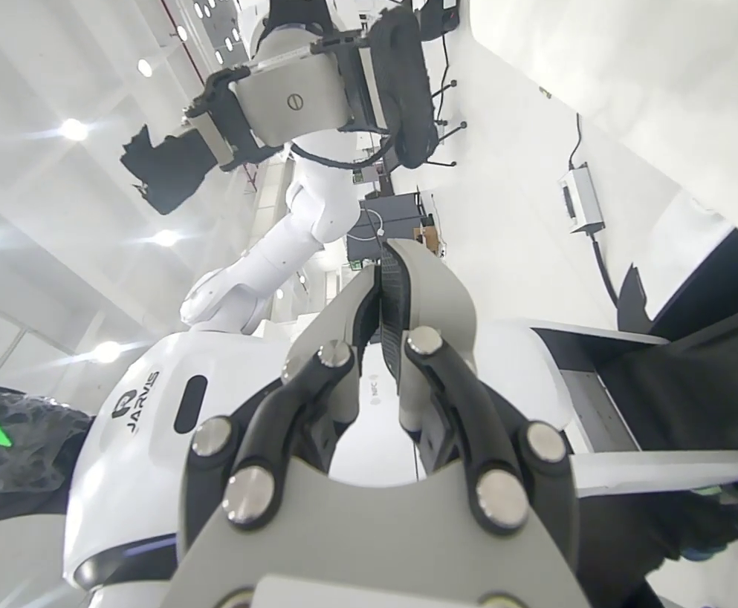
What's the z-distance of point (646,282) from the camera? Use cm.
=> About 67.2 centimetres
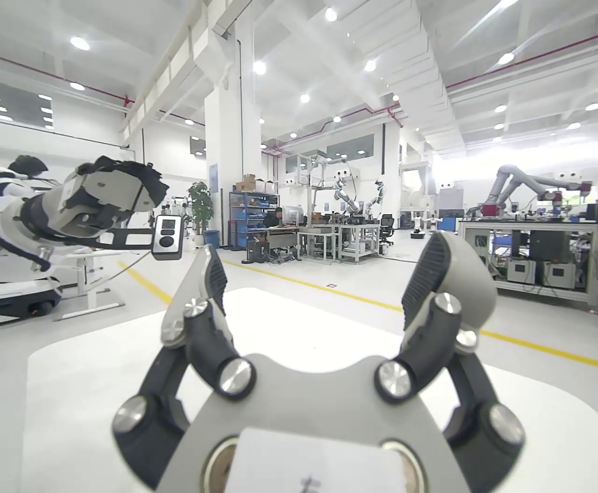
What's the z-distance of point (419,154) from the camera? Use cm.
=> About 710.4 centimetres
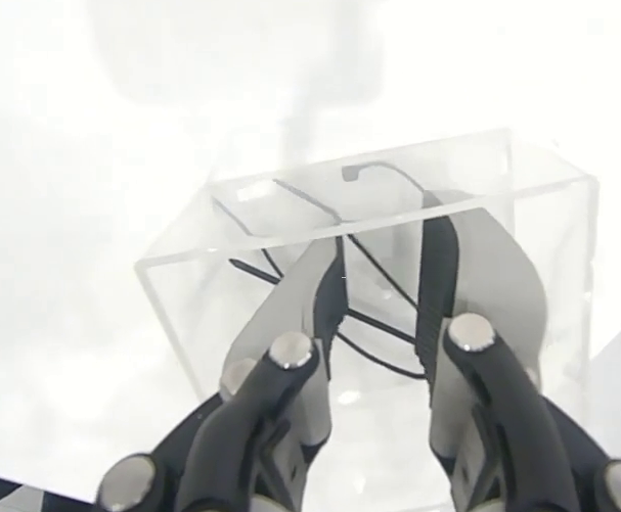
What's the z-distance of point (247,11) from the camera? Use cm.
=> About 11.1 centimetres
